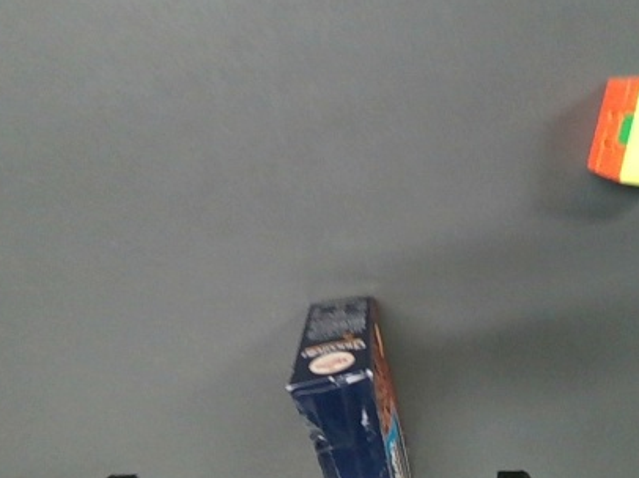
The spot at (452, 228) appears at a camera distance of 33.7 cm.
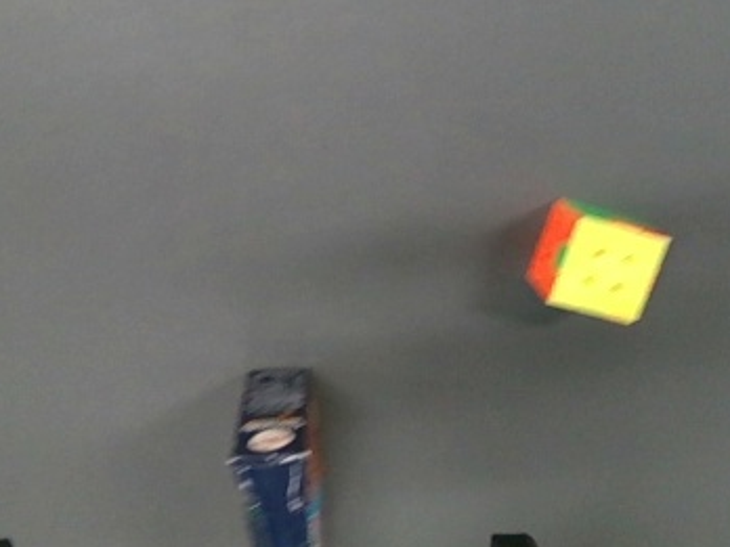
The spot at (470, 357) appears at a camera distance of 54.5 cm.
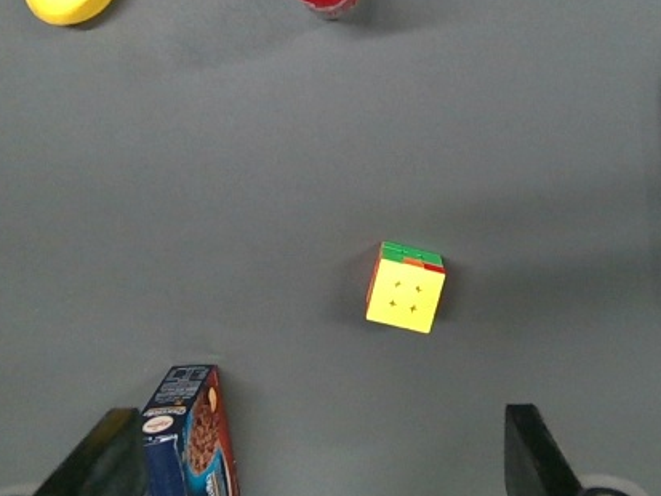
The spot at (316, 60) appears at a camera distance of 52.1 cm.
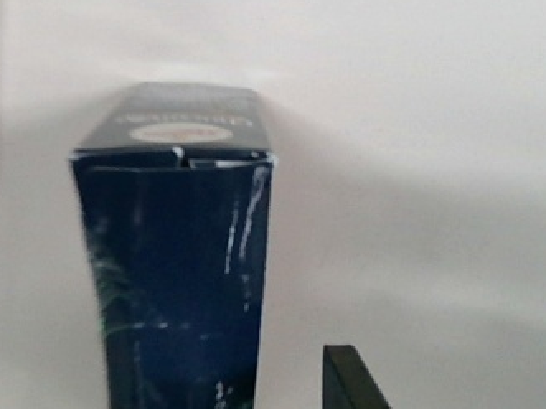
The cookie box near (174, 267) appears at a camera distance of 12.4 cm.
